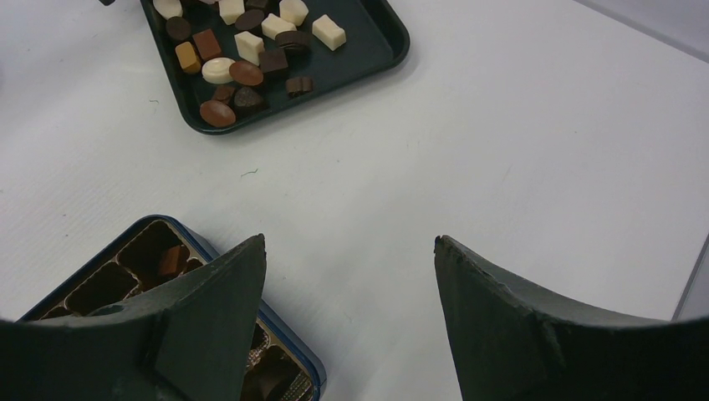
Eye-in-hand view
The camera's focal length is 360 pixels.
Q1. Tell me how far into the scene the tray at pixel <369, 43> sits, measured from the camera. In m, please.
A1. 0.396m

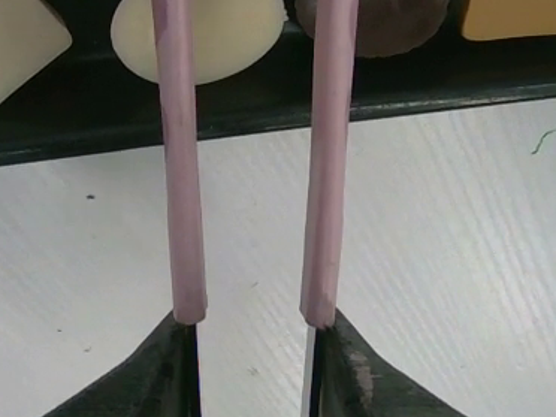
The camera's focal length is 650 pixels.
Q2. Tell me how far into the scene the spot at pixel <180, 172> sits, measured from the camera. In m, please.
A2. 0.108m

